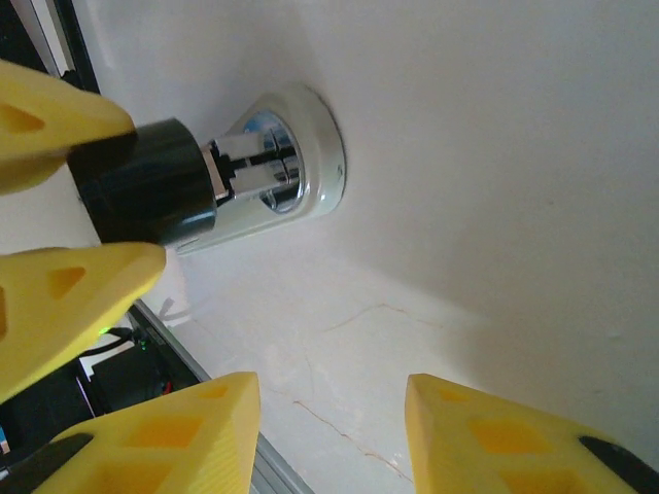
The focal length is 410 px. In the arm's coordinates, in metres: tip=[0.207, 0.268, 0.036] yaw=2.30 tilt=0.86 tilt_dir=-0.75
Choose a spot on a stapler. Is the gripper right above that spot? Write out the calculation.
Stapler: at (275, 165)
Going straight down, the gripper lands at: (406, 340)
Error right in the image ≈ -0.033 m
Error up in the image ≈ 0.044 m
Image right, in the arm's axes = (cos(yaw), sin(yaw)) = (cos(2.30), sin(2.30)) = (-0.666, 0.746)
Image up, in the arm's axes = (-sin(yaw), cos(yaw)) = (-0.746, -0.666)
Move = error right × image right + error up × image up = -0.033 × (-0.666, 0.746) + 0.044 × (-0.746, -0.666) = (-0.011, -0.054) m
New position = tip + move = (0.207, 0.268) + (-0.011, -0.054) = (0.196, 0.214) m
Length of the move = √((-0.011)² + (-0.054)²) = 0.055 m
Lined up (within 0.02 m)? 0.055 ≥ 0.02, so no
